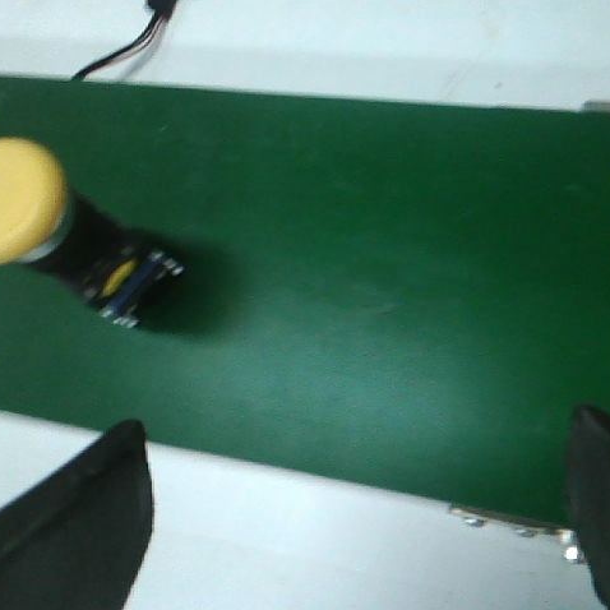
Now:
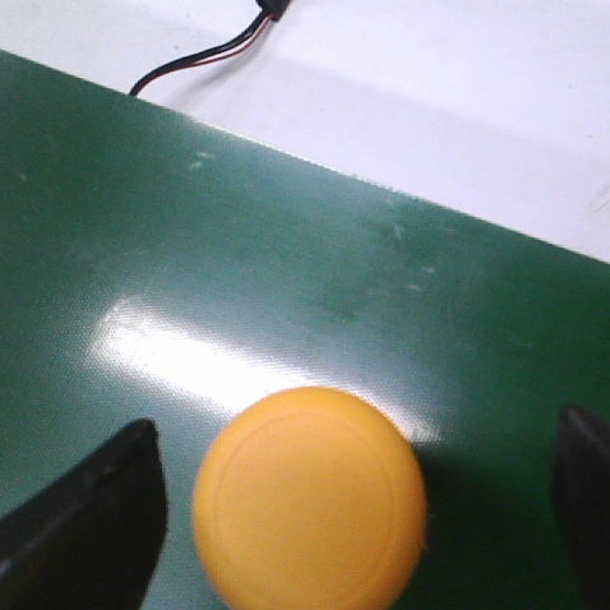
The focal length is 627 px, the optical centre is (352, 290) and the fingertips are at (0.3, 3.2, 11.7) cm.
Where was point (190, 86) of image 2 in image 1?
[119, 77]
